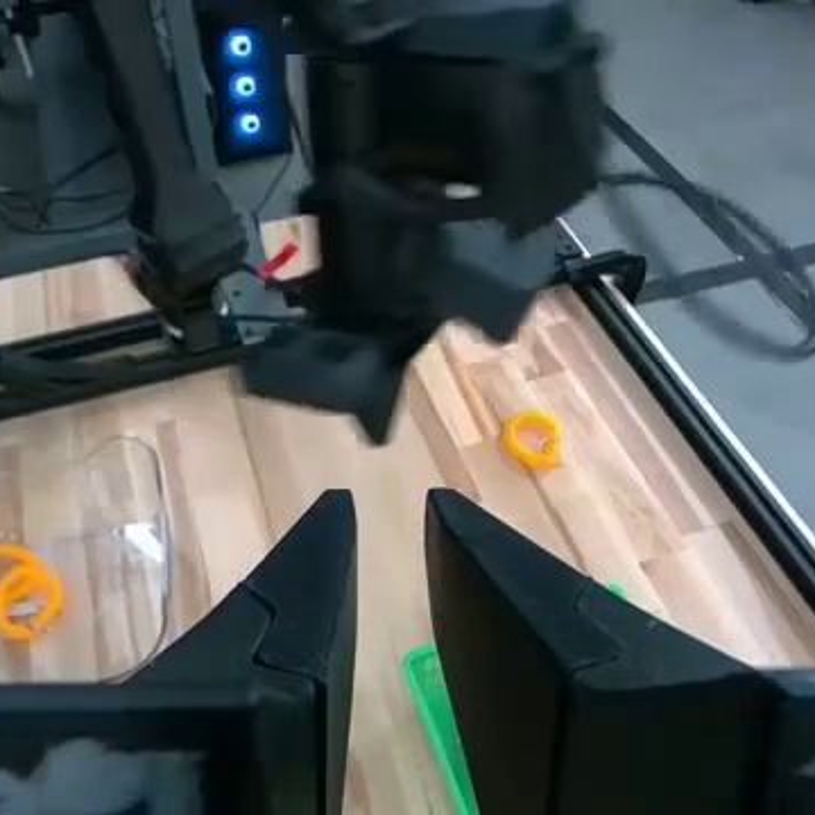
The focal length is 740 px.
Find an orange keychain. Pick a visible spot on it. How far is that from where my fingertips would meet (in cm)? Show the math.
Where the fingertips would meet: at (407, 533), depth ≈ 10.9 cm
Orange keychain: at (530, 422), depth ≈ 62.1 cm
Forward = object depth − fingertip depth = 62.1 − 10.9 = 51.2 cm
Right of the fingertips ≈ 15.4 cm
Down from the fingertips ≈ -0.6 cm
Distance = √(forward² + right² + down²) = √(51.2² + 15.4² + (-0.6)²) = 53.5 cm
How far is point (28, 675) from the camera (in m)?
0.500
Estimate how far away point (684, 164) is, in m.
2.317
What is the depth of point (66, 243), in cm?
183.6
